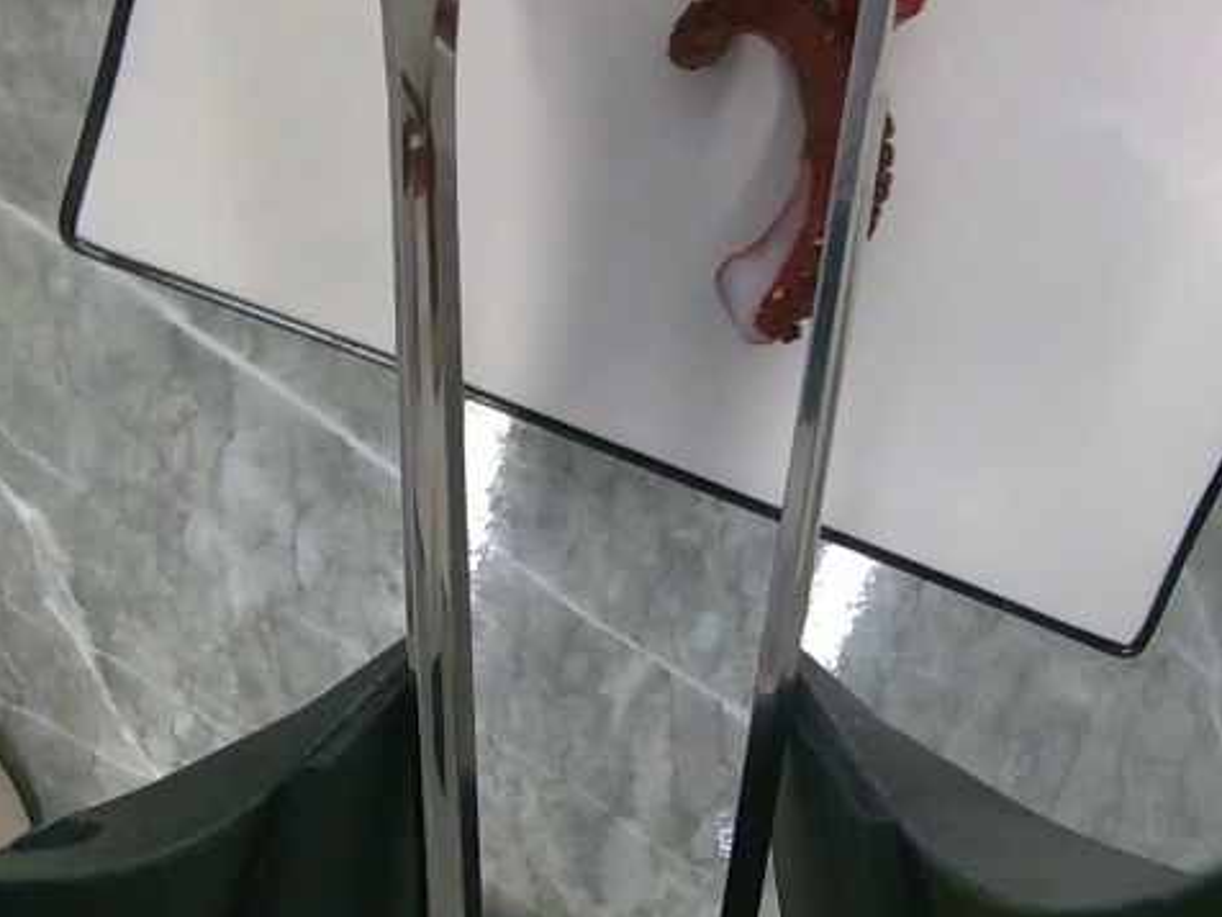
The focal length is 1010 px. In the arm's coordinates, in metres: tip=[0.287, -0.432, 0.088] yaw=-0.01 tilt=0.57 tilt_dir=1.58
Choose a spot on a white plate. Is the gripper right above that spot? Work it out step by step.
White plate: pixel (1153, 111)
Spot straight below the gripper: (626, 517)
Error right in the image ~ 0.092 m
Error up in the image ~ 0.080 m
Image right, in the arm's axes = (cos(yaw), sin(yaw)) = (cos(-0.01), sin(-0.01)) = (1.000, -0.010)
Image up, in the arm's axes = (-sin(yaw), cos(yaw)) = (0.010, 1.000)
Move = error right * image right + error up * image up = 0.092 * (1.000, -0.010) + 0.080 * (0.010, 1.000) = (0.093, 0.079) m
Target = tip + move = (0.287, -0.432) + (0.093, 0.079) = (0.380, -0.353) m
Length of the move = sqrt(0.093**2 + 0.079**2) = 0.122 m
Lined up (within 0.02 m)? 0.122 >= 0.02, so no
